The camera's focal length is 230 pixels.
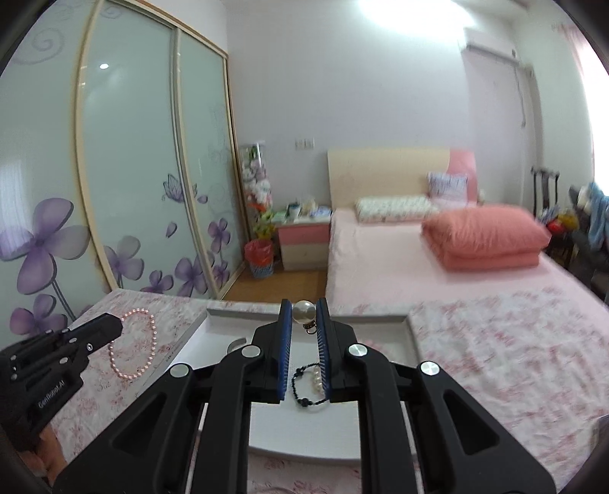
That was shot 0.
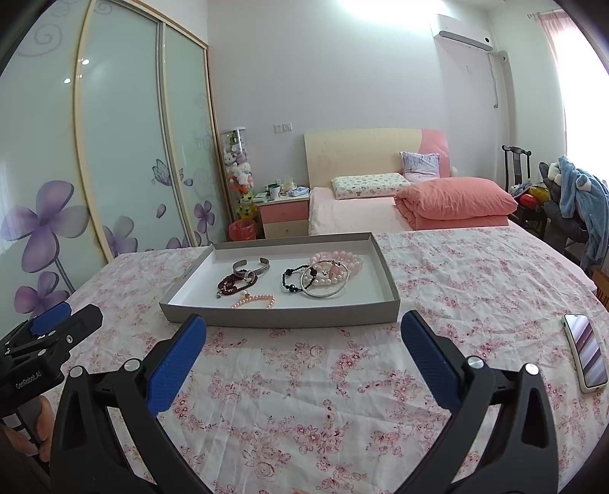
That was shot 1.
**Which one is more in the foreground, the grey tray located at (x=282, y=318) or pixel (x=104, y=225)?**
the grey tray located at (x=282, y=318)

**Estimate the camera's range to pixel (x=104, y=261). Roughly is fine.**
about 0.80 m

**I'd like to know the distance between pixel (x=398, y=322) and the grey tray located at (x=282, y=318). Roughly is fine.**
about 0.14 m

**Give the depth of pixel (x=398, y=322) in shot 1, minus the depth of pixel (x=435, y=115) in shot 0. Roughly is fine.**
-1.47 m

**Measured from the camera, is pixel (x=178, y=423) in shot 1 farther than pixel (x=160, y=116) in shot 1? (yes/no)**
no

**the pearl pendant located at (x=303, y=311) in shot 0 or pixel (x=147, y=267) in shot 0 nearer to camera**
the pearl pendant located at (x=303, y=311) in shot 0

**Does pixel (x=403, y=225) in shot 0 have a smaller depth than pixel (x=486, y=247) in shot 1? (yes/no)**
no

